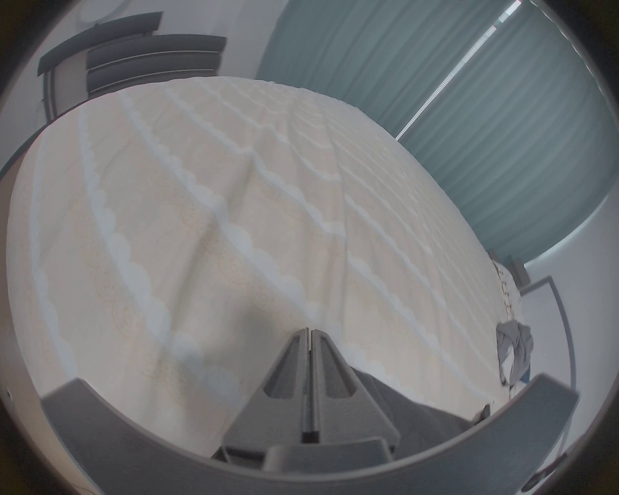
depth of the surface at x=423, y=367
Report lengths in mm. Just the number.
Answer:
139
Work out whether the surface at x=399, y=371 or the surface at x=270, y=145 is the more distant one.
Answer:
surface at x=270, y=145
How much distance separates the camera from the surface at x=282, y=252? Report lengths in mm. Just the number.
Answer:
134
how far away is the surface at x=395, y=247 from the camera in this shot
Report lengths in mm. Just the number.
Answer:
213
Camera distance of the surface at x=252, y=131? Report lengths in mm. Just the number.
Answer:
205
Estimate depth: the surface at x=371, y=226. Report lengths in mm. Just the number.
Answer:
209
